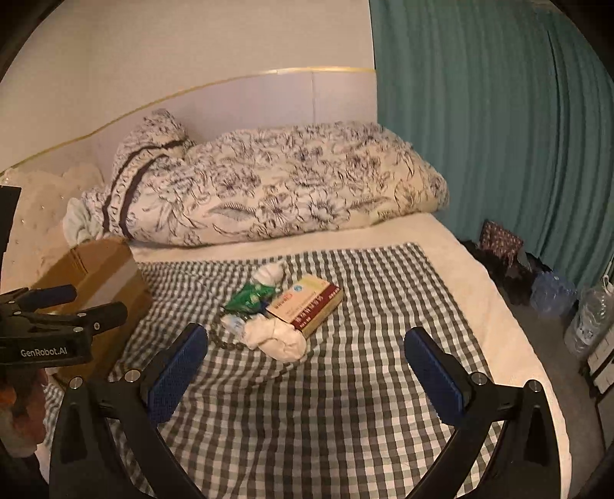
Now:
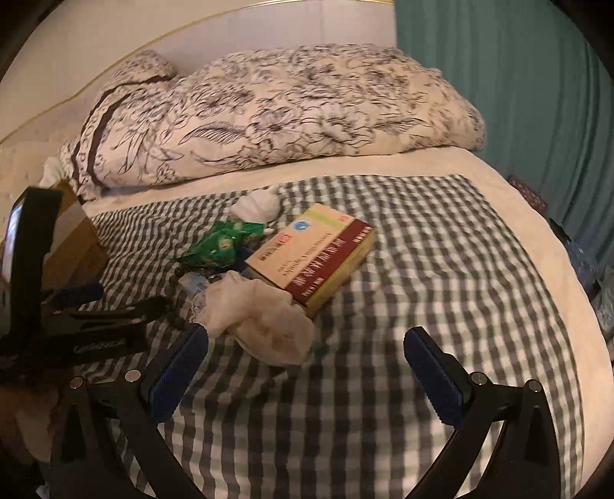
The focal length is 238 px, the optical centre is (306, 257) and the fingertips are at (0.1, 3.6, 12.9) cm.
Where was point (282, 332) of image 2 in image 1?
[289, 345]
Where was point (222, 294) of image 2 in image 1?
[254, 326]
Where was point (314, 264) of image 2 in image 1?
[306, 310]
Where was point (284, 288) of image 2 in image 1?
[289, 323]
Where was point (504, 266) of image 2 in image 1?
[430, 307]
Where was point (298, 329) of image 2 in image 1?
[298, 342]
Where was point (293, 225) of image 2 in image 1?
[293, 288]
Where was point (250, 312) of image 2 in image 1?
[271, 335]
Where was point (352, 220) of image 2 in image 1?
[329, 284]
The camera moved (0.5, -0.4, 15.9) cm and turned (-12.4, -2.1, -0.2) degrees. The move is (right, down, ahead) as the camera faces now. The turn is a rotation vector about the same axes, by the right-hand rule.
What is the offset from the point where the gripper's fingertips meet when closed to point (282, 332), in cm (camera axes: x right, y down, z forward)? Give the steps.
In image 1: (289, 345)
Lens distortion: small
With the camera's turn undone = (289, 345) rotated by (12.4, 2.1, 0.2) degrees = (298, 290)
Parallax in y = 290 - 332 = -42 px
Pixels from centre = 290 - 257 = 33 px
Depth = (focal length * move down - pixels from centre * move ahead) / parallax = (238 * (-0.4) - 33 * 15.9) / (-42) = (-95.2 - 524.7) / (-42) = -619.9 / (-42) = 14.8 cm
Right of the camera ~ -1.6 cm
Down from the camera ~ 4.9 cm
From the fingertips = (right, down, depth) - fingertips = (-1.6, 4.9, 14.8) - (0.1, 3.6, 12.9) = (-1.7, 1.3, 1.9) cm
Between the fingers? no
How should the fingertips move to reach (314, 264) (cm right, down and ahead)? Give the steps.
In image 1: (306, 310)
Lens distortion: small
With the camera's turn undone = (306, 310) rotated by (12.4, 2.1, 0.2) degrees = (315, 258)
Parallax in y = 258 - 264 = -6 px, too small to triangulate
Depth by eye ~ 19.6 cm
Right of the camera = (x - centre x) * depth / focal length = (314 - 306) * 19.6 / 238 = 0.7 cm
Down from the camera = (y - centre y) * depth / focal length = (264 - 257) * 19.6 / 238 = 0.6 cm
From the fingertips = (right, down, depth) - fingertips = (0.7, 0.6, 19.6) - (0.1, 3.6, 12.9) = (0.6, -3.0, 6.7) cm
Between the fingers? no
